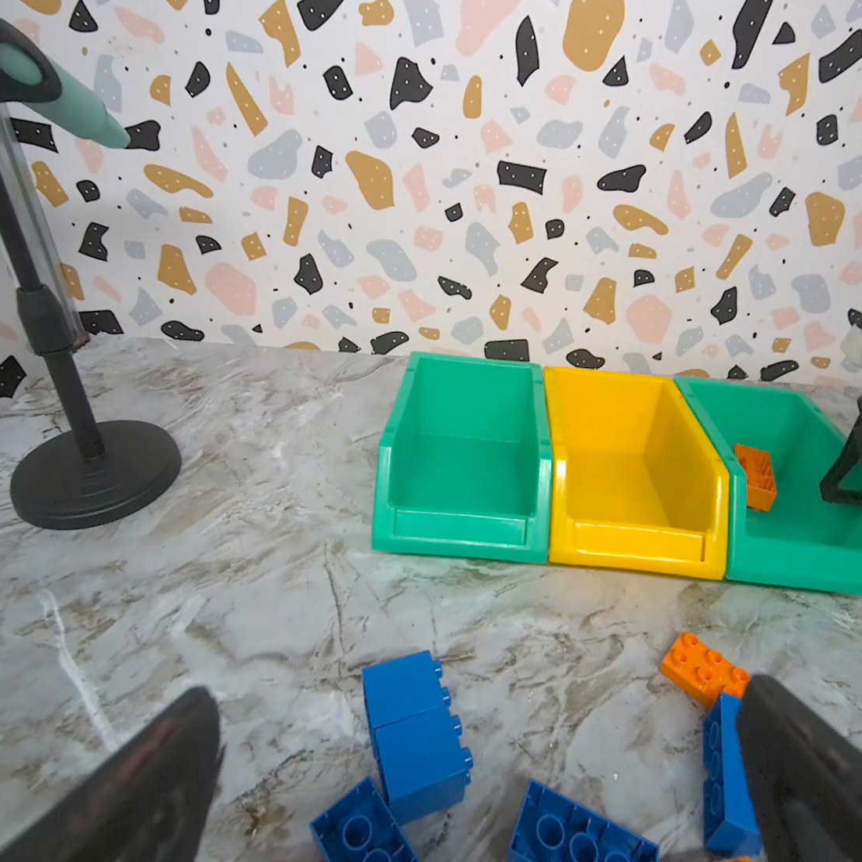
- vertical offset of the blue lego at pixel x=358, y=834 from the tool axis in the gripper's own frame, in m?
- 0.179 meters down
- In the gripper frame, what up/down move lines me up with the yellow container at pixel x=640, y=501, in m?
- 0.183 meters down
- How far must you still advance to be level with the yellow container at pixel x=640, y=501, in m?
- approximately 0.310 meters
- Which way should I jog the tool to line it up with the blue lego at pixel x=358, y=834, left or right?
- left
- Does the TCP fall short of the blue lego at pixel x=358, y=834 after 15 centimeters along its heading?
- no
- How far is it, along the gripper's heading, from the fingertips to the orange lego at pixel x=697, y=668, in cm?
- approximately 15.7 centimeters
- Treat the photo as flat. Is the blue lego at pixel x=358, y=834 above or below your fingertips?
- below
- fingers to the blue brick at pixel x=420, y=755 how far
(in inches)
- approximately 7.5 inches
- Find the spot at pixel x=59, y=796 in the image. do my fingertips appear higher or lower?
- higher
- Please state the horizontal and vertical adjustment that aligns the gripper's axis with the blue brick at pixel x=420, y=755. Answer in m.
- 0.027 meters left, 0.164 meters down
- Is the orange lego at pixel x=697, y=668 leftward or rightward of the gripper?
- right
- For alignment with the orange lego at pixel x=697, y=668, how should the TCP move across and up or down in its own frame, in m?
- 0.135 meters right, 0.187 meters down
